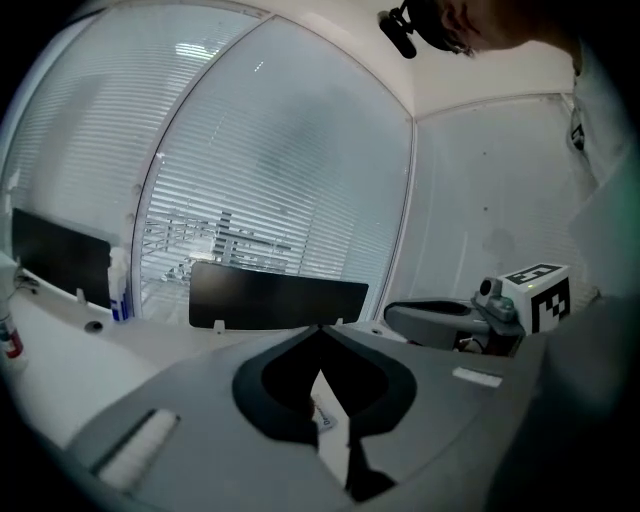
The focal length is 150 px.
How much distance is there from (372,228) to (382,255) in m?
0.191

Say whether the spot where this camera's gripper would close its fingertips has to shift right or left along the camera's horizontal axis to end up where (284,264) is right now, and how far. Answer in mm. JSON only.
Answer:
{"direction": "left", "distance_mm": 142}

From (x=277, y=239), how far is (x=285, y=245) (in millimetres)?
37

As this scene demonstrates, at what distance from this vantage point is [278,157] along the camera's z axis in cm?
45.9

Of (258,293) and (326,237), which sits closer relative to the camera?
(258,293)

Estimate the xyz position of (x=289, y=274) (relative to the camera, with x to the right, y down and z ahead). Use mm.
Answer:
(-118, 77, 563)

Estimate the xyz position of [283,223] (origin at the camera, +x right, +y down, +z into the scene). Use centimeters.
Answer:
(-13.1, -11.0, 52.0)

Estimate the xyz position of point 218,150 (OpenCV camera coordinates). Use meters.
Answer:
(-0.316, -0.323, 0.360)

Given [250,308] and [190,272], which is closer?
[190,272]

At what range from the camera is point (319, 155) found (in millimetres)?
532

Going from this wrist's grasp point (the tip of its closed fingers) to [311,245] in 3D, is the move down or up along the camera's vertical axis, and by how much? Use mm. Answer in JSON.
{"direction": "up", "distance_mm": 89}

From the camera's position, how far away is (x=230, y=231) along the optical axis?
43.5 centimetres

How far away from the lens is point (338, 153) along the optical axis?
22.47 inches

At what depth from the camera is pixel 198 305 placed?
391 millimetres

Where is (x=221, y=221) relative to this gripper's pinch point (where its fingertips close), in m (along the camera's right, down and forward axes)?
(-0.316, -0.156, 0.305)

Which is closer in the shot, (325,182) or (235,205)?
(235,205)

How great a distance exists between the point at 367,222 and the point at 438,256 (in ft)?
1.468

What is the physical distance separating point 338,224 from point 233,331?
0.593 meters

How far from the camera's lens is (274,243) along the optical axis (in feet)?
1.696

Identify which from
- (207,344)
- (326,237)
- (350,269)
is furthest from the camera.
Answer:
(350,269)

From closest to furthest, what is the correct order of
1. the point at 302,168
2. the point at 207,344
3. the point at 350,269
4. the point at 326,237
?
the point at 207,344 → the point at 302,168 → the point at 326,237 → the point at 350,269

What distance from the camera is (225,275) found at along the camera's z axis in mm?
429

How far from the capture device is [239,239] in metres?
0.453

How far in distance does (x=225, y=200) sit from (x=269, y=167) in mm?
181

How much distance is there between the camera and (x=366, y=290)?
802mm

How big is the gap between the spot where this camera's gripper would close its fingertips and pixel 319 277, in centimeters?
53.1

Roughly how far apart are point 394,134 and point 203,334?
53.19 inches
